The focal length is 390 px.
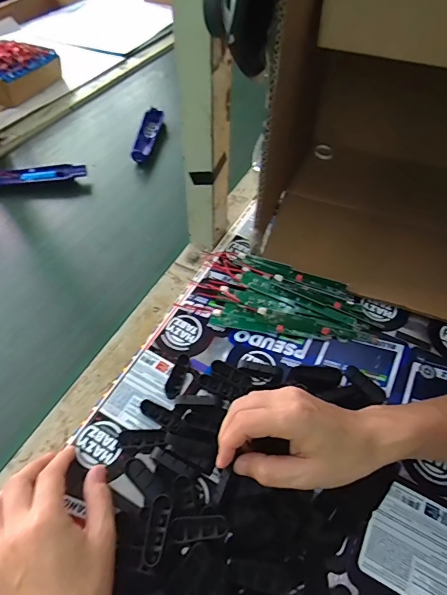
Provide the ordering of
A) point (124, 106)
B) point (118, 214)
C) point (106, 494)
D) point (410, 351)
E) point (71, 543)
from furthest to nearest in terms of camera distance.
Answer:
point (124, 106) > point (118, 214) > point (410, 351) > point (106, 494) > point (71, 543)

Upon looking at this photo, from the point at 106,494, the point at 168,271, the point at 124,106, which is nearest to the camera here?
the point at 106,494

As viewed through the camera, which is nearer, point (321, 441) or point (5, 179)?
point (321, 441)

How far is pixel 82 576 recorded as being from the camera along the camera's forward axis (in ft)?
0.941

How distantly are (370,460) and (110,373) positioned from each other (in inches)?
10.92

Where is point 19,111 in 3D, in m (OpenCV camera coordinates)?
(-0.399, -0.364, 0.757)

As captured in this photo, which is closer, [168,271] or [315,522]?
[315,522]

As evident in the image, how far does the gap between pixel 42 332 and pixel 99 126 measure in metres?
0.444

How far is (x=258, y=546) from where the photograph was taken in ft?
1.027

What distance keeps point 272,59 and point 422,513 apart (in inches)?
16.37

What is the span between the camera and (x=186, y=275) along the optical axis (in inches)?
20.47

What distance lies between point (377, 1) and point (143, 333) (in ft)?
1.465

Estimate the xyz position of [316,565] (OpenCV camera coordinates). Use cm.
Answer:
(7.6, 21.8, 32.5)

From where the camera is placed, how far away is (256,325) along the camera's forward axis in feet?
1.505

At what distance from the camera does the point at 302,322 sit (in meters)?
0.449

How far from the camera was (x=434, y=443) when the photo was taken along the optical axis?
336mm

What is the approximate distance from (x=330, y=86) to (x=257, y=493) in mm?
552

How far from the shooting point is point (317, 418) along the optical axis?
1.009 ft

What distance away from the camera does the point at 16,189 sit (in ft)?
2.060

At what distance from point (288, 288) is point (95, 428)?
25.5 cm

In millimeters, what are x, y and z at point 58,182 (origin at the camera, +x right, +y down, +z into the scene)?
(-274, -192, 645)

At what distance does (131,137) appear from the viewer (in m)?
0.699

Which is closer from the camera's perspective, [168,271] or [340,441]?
[340,441]
